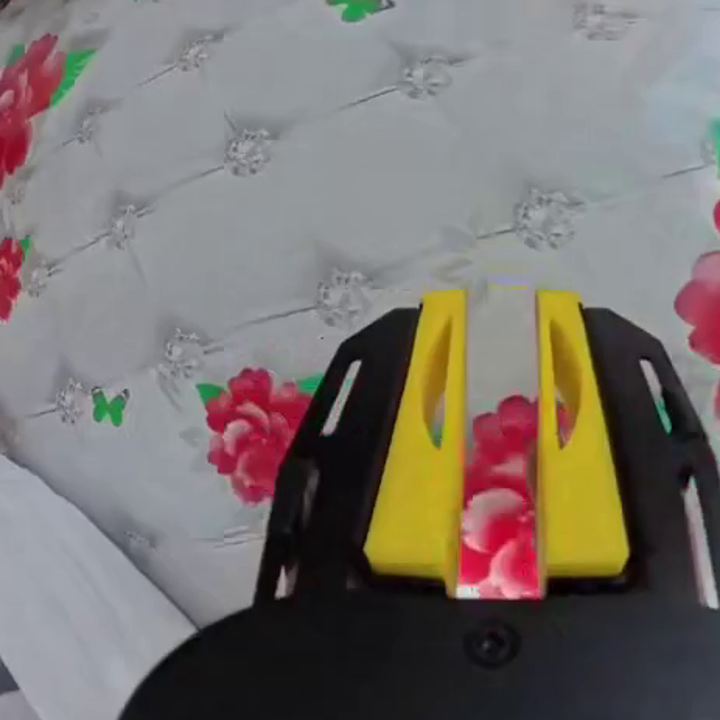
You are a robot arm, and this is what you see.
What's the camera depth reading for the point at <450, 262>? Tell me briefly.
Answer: Roughly 26.9 cm from the viewpoint.
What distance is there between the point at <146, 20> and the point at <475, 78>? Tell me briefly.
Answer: Best guess: 38.1 cm.
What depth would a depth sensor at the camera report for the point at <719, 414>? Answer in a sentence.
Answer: The point at <719, 414> sits about 21.3 cm away.
